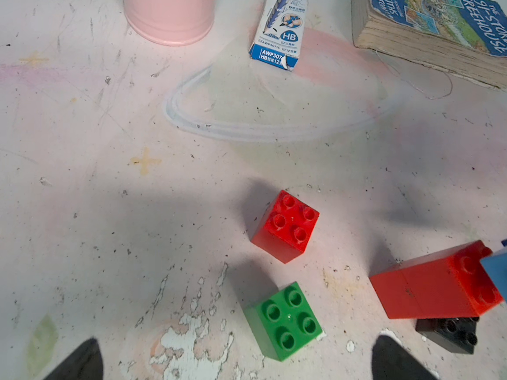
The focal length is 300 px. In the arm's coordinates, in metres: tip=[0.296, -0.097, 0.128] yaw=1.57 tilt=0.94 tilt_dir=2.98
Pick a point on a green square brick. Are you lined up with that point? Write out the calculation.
Green square brick: pixel (283, 322)
Going straight down, the gripper lands at: (199, 334)
Gap right in the image ≈ 0.047 m
Gap up in the image ≈ 0.006 m
Image right, in the arm's axes = (cos(yaw), sin(yaw)) = (cos(1.57), sin(1.57)) = (0.001, 1.000)
Image up, in the arm's axes = (-sin(yaw), cos(yaw)) = (-1.000, 0.001)
Move = gap right × image right + gap up × image up = 0.047 × (0.001, 1.000) + 0.006 × (-1.000, 0.001) = (-0.006, 0.047) m
New position = tip + move = (0.296, -0.097) + (-0.006, 0.047) = (0.290, -0.050) m
Distance to move = √((-0.006)² + 0.047²) = 0.047 m
Lined up (within 0.02 m)? 0.047 ≥ 0.02, so no
